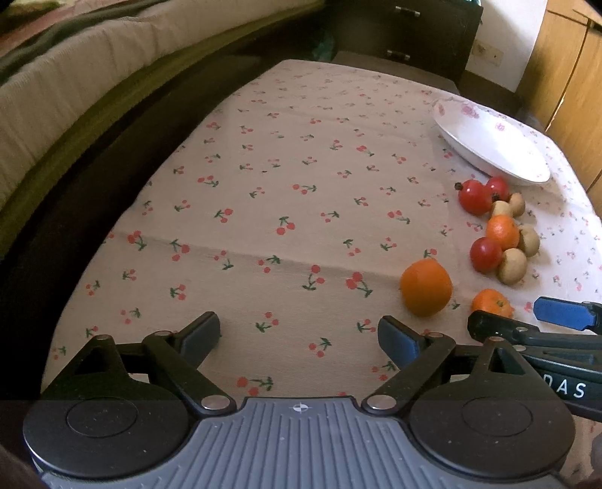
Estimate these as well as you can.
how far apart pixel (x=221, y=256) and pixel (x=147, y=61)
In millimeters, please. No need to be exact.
Around 193 mm, point to point.
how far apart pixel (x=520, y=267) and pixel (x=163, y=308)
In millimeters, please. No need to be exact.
Around 262 mm, point to point.
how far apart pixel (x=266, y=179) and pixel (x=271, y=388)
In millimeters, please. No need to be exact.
Around 160 mm, point to point.
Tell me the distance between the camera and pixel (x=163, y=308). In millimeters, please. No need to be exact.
Maybe 158 mm.
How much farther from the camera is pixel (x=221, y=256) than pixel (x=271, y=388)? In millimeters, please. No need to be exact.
It's 42 mm deeper.
